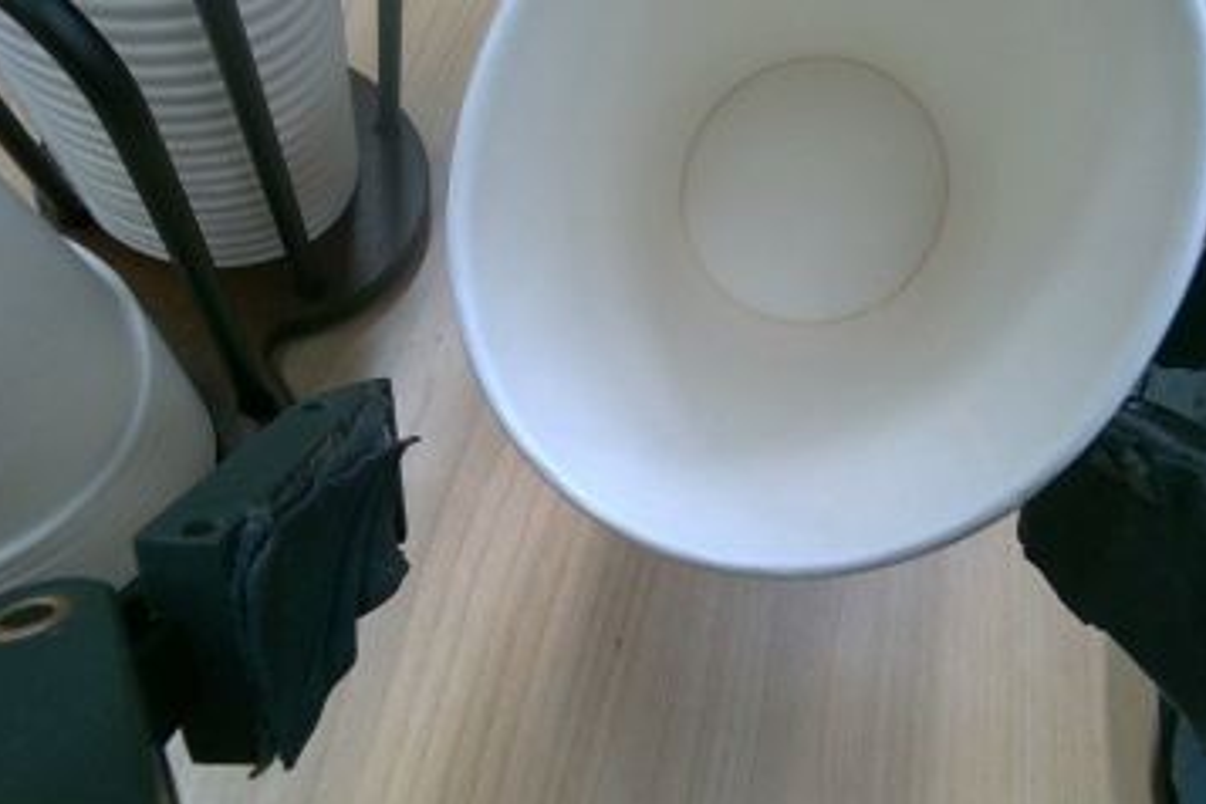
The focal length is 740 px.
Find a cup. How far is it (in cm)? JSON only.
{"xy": [815, 255], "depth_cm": 10.9}
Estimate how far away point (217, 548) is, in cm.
6.2
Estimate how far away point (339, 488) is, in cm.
7.7
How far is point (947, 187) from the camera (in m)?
0.095
